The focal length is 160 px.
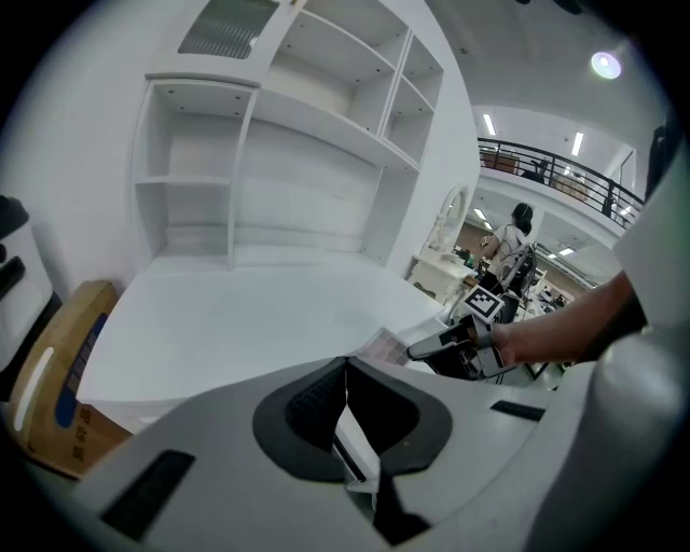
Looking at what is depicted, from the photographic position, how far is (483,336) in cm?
20.5

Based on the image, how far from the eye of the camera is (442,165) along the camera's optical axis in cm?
107.4

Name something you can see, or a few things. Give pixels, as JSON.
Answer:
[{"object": "palette", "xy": [378, 347]}]

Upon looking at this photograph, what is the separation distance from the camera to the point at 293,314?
35.3 centimetres

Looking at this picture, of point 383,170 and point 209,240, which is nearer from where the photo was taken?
point 209,240

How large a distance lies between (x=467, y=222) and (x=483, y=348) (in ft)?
17.723

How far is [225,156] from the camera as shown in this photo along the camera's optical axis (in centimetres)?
42.8

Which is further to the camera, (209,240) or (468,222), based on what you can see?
(468,222)

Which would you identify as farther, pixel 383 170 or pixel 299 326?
pixel 383 170

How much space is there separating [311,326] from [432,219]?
1.514m

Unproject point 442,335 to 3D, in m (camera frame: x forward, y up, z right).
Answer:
(0.246, -0.100, 0.168)

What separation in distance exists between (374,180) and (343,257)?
467mm

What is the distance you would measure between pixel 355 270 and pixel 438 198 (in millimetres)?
1185

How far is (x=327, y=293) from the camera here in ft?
1.548

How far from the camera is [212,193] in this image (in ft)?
1.527

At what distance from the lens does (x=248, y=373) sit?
206 mm

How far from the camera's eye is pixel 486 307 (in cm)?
22.9

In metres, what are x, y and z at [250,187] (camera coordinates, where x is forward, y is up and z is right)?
(0.537, 0.352, -0.362)
